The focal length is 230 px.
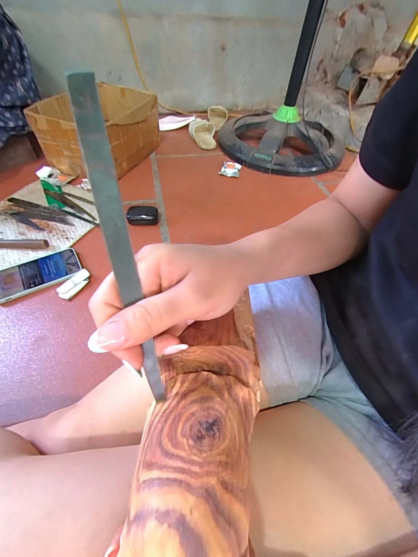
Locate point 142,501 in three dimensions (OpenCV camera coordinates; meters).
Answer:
(-0.028, 0.095, 0.098)

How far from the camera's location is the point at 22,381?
0.361 metres

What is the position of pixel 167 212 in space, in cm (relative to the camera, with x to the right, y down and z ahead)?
(-11.2, -18.2, 63.1)

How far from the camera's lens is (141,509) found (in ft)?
0.315

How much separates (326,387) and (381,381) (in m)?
0.067

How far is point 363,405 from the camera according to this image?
226mm

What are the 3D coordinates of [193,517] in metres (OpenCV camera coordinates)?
(-0.006, 0.094, 0.090)

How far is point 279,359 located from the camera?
25.6 cm

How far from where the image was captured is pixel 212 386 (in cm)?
14.8

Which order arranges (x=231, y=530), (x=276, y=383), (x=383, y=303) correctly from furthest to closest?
(x=276, y=383), (x=383, y=303), (x=231, y=530)

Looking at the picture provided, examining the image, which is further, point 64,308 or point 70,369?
point 64,308

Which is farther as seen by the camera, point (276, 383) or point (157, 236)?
point (157, 236)

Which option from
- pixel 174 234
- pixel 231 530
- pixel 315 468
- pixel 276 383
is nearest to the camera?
pixel 231 530

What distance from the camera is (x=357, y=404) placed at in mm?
231

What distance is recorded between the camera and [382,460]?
7.43 inches

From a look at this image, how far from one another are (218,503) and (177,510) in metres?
0.017

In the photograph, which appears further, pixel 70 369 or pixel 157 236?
pixel 157 236

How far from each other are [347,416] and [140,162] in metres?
0.849

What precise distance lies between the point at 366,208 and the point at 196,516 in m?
0.304

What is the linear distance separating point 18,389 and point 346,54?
5.854 ft

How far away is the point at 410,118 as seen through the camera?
194 millimetres

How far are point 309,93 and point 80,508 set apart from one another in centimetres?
156.0

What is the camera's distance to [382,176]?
0.231 meters
